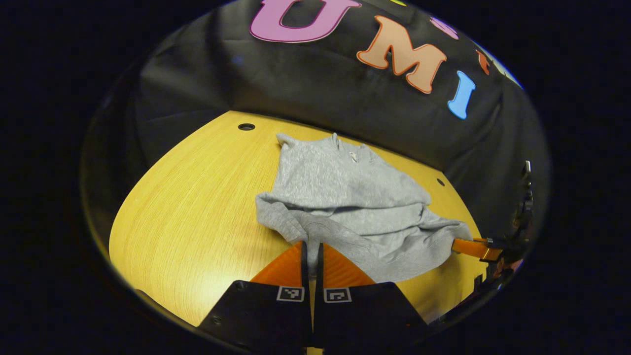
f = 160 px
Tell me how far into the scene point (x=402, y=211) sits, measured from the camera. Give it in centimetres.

Around 26.6 centimetres.

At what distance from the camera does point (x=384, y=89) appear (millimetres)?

401 millimetres.

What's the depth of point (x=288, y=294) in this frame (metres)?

Estimated at 0.062 metres.

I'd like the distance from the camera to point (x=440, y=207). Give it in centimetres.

39.1 centimetres or so.

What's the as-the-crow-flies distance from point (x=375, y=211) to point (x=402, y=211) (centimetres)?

approx 6.5 centimetres

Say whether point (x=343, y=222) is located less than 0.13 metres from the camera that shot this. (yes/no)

no

